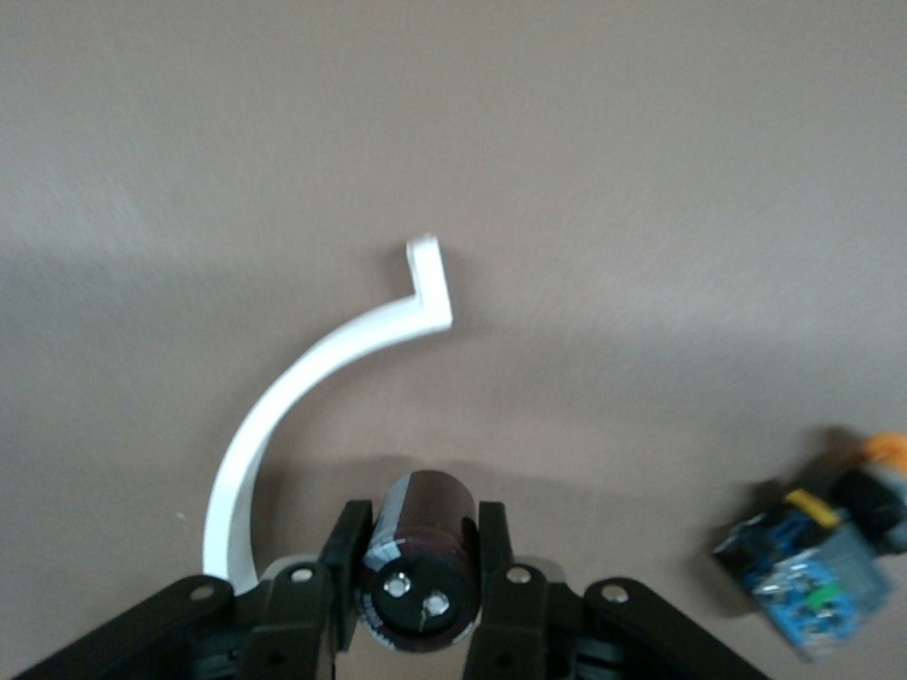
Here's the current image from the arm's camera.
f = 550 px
Input: Scanning the photo from top to bottom, do you reach the white curved clip after the capacitor?
Output: no
Input: Reading the objects left to right like words in a sentence, does the white curved clip come before or after the capacitor?
Output: before
Input: Sorting the image centre and the white curved clip by x descending, which comes first, the centre or the object?
Output: the centre
